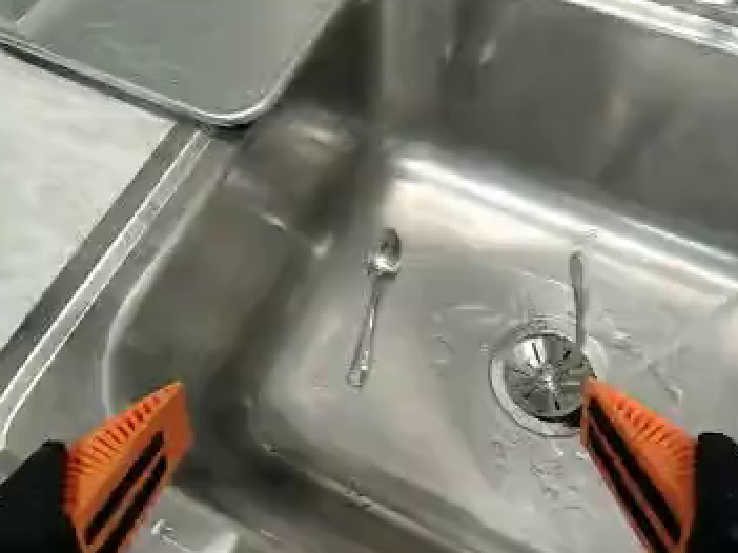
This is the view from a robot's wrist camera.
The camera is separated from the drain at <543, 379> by 46.1 cm.
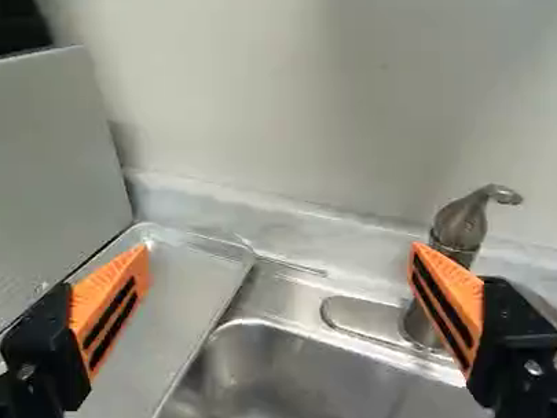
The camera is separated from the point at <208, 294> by 48.1 cm.
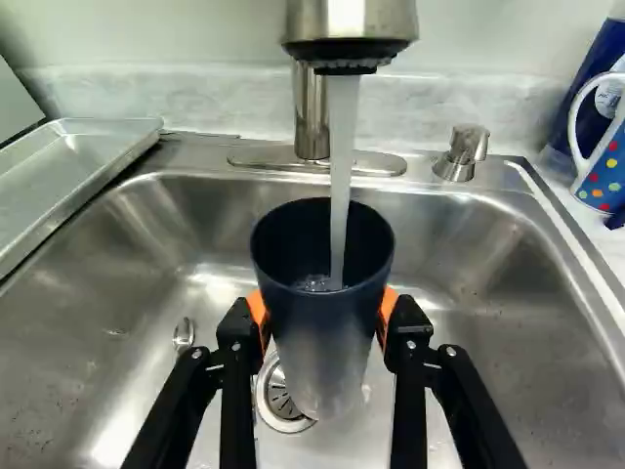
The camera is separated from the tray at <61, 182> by 31.2 cm.
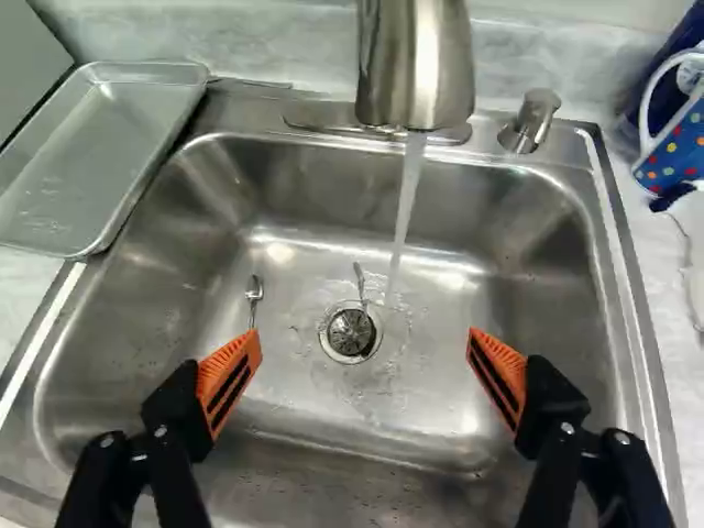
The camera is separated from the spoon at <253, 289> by 47.4 cm.
